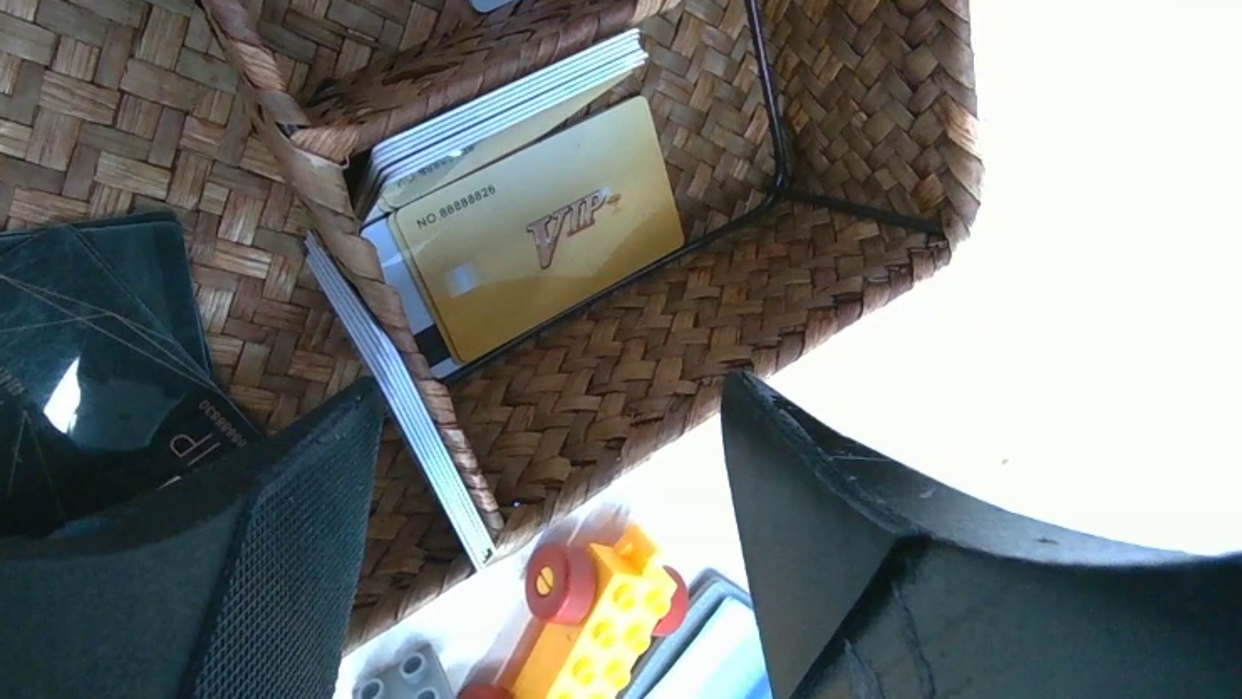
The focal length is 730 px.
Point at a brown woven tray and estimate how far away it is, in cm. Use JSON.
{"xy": [39, 94], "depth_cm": 16.4}
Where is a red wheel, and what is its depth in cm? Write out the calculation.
Location: (562, 574)
Edges: (562, 545), (562, 622)
Size in pixels = 622 - 545 = 77 px
True size: about 2.6 cm
Distance = focal length * true size / size in pixels = 730 * 2.6 / 77 = 24.6 cm
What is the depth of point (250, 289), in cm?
19.8
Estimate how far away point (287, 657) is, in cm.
9.3
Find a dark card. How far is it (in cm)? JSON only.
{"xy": [34, 367], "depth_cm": 17.9}
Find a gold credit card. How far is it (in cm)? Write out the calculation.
Location: (542, 228)
Edges: (422, 290), (666, 175)
Size in pixels = sqrt((666 - 422)^2 + (290 - 175)^2) = 270 px
True size: about 8.8 cm
Distance = focal length * true size / size in pixels = 730 * 8.8 / 270 = 23.8 cm
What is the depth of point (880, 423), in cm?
33.8
